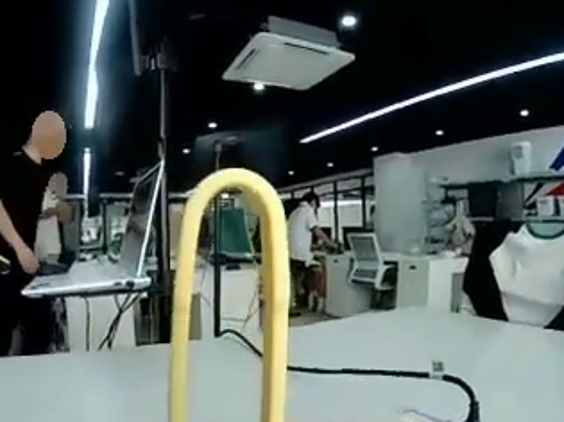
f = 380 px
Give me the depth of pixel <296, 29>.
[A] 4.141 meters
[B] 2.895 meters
B

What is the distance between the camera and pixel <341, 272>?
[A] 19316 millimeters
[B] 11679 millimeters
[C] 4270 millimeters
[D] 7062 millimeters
C

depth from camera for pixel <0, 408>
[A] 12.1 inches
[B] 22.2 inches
A

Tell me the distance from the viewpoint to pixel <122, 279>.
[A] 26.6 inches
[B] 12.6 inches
A

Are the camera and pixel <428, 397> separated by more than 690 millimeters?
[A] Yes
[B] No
B

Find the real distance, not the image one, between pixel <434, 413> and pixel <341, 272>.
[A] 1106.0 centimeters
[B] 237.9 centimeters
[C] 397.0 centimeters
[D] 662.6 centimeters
C

